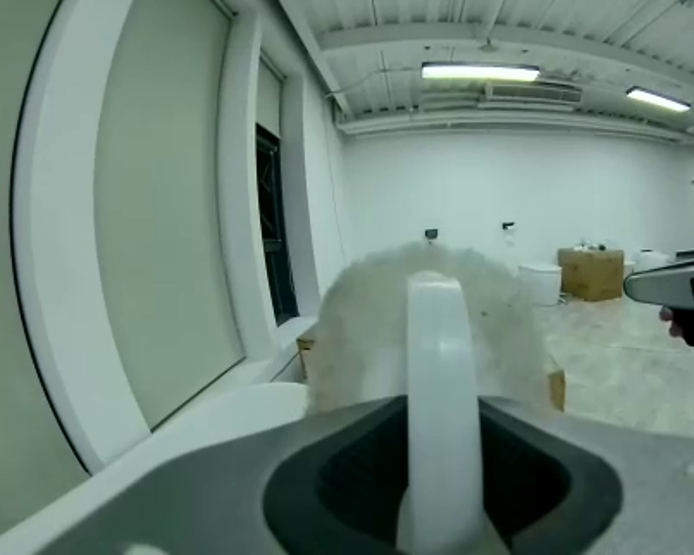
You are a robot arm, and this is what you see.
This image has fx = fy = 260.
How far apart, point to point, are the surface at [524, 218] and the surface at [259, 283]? 10.3 feet.
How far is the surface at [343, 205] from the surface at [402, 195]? 2.5 feet.
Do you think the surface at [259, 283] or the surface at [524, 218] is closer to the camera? The surface at [259, 283].
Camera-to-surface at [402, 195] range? 10.3 feet.
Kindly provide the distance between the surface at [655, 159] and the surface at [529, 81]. 9.4 feet.
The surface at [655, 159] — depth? 6.4 feet.
